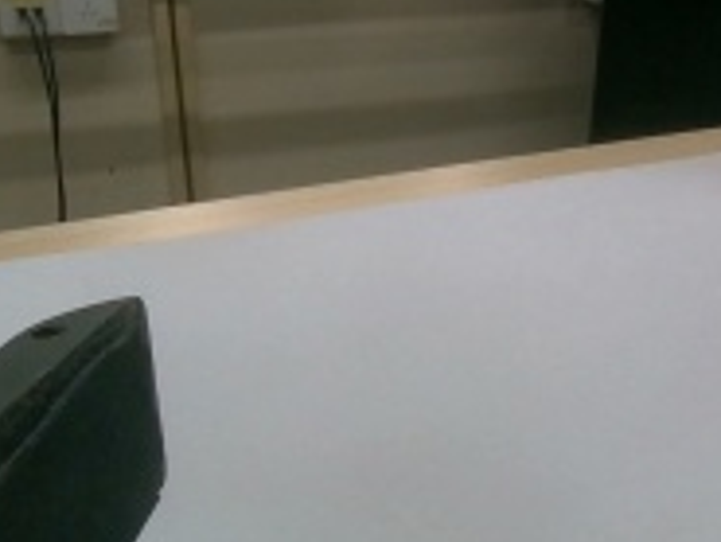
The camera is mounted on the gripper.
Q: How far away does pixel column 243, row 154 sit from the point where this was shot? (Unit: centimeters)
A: The camera is 160.0cm from pixel column 243, row 154.
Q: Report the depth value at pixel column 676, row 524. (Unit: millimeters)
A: Somewhere near 234mm.
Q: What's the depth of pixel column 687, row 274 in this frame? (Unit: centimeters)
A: Its depth is about 38.4cm.
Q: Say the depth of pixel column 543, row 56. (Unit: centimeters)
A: Depth: 180.4cm.
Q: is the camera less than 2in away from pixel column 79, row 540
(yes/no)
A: No.
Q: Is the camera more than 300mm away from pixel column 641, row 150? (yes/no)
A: Yes.
